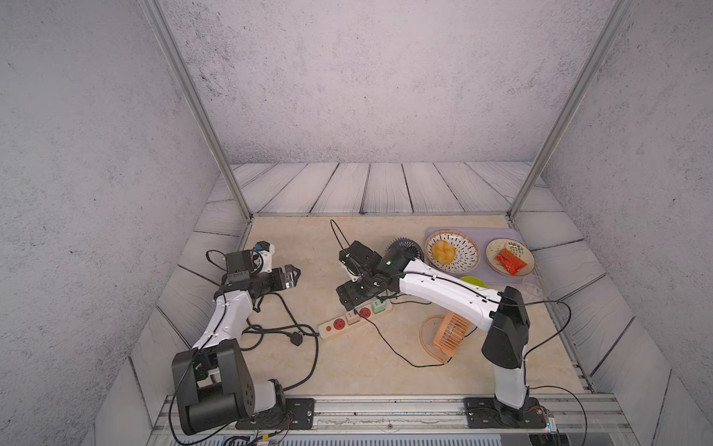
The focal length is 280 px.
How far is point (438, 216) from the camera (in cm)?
123.7
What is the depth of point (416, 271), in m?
0.550
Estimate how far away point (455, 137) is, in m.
0.998
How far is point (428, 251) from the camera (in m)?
1.066
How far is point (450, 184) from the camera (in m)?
1.155
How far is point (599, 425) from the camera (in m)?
0.724
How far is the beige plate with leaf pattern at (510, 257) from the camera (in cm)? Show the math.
Physical size: about 17.3 cm
Endpoints: (486, 257), (534, 257)
Apparent size = 534 - 486 = 48 px
Depth = focal length * physical size / apparent size = 280 * 17.3 / 48 = 100.9 cm
